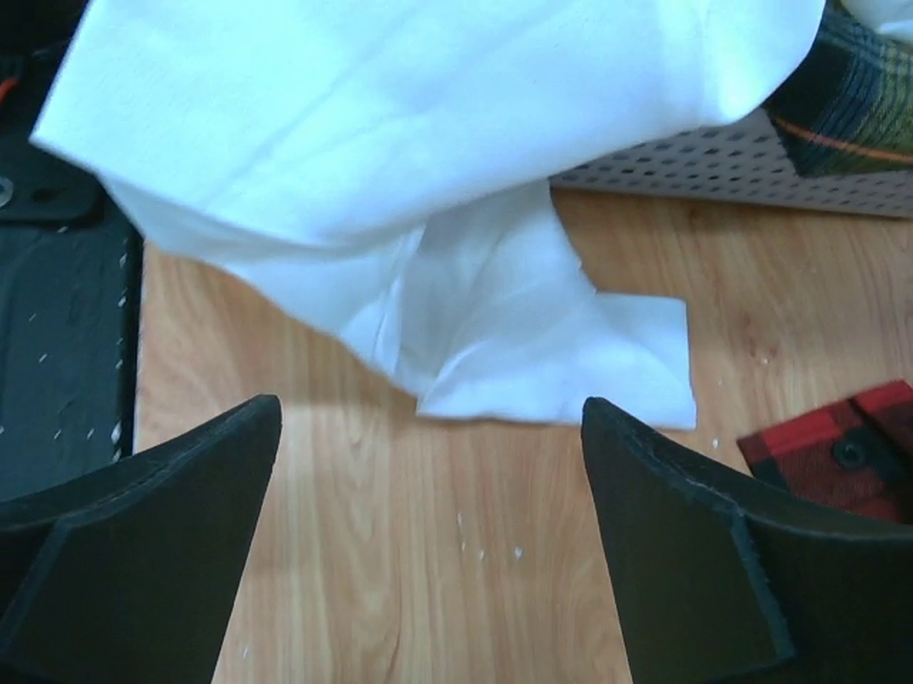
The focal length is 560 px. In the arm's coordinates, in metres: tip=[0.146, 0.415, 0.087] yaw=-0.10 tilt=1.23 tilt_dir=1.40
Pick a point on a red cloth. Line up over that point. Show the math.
Red cloth: pixel (842, 455)
Spot straight below the gripper: (399, 452)
Error right in the picture: about 0.194 m
Error up in the picture: about 0.001 m
Picture right, in the arm's axes = (cos(yaw), sin(yaw)) = (cos(-0.10), sin(-0.10)) = (0.995, -0.100)
Picture up, in the arm's axes = (-sin(yaw), cos(yaw)) = (0.100, 0.995)
Move = error right * picture right + error up * picture up = 0.194 * (0.995, -0.100) + 0.001 * (0.100, 0.995) = (0.193, -0.018) m
Goal = tip + move = (0.146, 0.415) + (0.193, -0.018) = (0.339, 0.397) m
Length of the move = sqrt(0.193^2 + (-0.018)^2) = 0.194 m
Lined up before the move (within 0.02 m)? 0.194 >= 0.02, so no
